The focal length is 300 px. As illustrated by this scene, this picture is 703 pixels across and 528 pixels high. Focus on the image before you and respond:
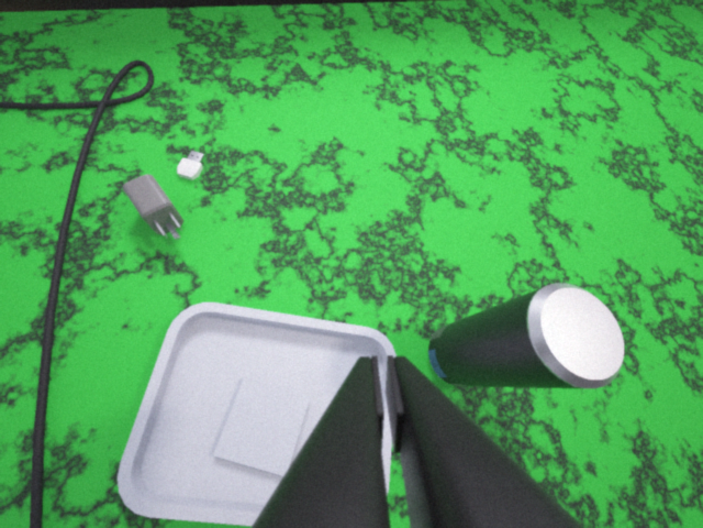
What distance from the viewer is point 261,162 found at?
0.31 metres

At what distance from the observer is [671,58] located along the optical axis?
534mm

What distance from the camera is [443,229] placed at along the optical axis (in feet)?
1.05

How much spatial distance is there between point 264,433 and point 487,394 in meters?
0.19

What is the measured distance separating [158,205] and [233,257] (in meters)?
0.07

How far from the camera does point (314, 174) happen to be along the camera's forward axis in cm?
31.9

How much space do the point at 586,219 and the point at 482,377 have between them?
0.28 meters

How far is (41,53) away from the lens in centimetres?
31.6

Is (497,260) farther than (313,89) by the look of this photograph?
No

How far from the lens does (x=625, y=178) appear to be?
0.40 meters

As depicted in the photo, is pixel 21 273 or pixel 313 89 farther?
pixel 313 89

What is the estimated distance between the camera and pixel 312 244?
289 mm

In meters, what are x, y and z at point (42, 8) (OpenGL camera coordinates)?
(-0.367, 0.303, -0.359)

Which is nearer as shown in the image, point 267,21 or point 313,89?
point 313,89

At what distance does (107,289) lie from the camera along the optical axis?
244 millimetres

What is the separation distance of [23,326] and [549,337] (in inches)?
13.79

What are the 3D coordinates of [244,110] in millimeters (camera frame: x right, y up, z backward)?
(-118, 169, -334)
